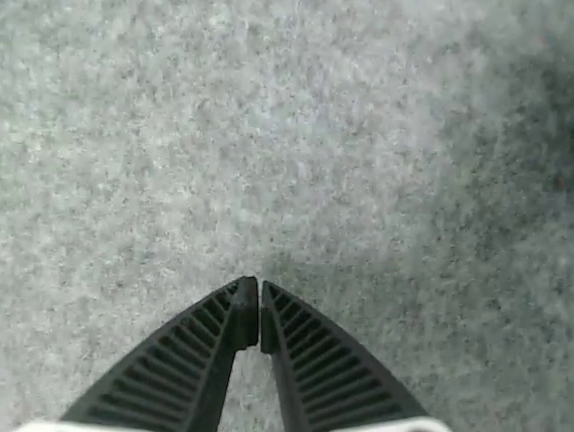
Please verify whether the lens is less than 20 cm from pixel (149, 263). yes
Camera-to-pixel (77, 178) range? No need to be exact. about 14 cm
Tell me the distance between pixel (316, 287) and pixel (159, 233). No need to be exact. about 5 cm
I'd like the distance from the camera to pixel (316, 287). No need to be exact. about 14 cm
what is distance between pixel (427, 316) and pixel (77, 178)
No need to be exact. about 12 cm
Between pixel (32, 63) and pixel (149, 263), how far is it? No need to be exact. about 7 cm
